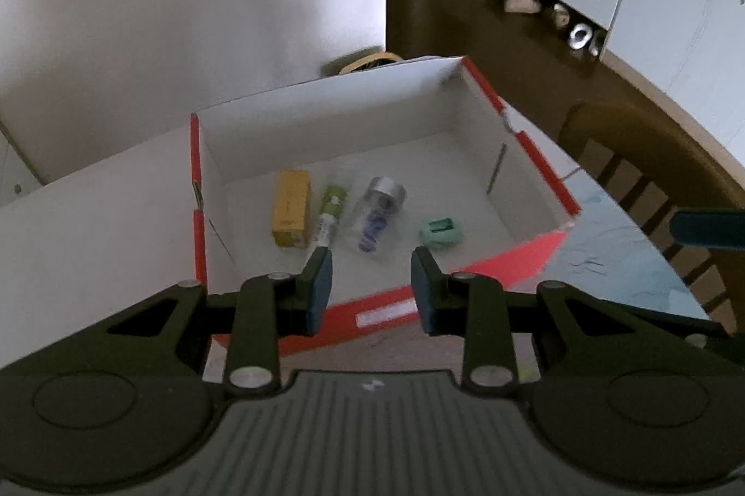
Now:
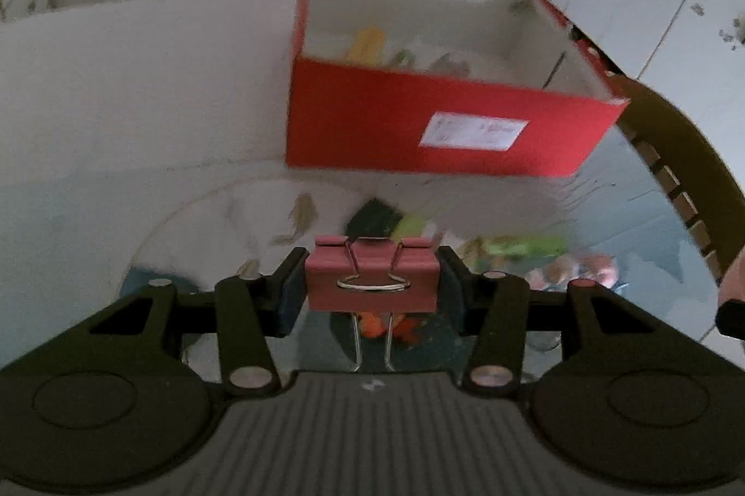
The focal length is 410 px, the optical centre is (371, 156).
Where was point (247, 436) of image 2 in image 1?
on the gripper
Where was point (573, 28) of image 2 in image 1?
out of view
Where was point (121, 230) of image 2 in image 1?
hidden
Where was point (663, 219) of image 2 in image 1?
[647, 275]
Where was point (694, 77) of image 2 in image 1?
[668, 12]
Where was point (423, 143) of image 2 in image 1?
[362, 323]
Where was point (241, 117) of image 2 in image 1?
hidden
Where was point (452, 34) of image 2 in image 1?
[384, 132]
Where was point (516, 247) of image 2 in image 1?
hidden
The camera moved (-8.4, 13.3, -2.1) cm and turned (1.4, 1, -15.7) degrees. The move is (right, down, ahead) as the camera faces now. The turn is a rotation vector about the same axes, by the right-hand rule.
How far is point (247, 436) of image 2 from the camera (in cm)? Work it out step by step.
Match in image 1: it moves with the camera, so can't triangulate
Depth ≈ 4.3 cm
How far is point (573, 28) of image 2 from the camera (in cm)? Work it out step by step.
Match in image 1: out of view, so can't triangulate
Depth ≈ 212.3 cm
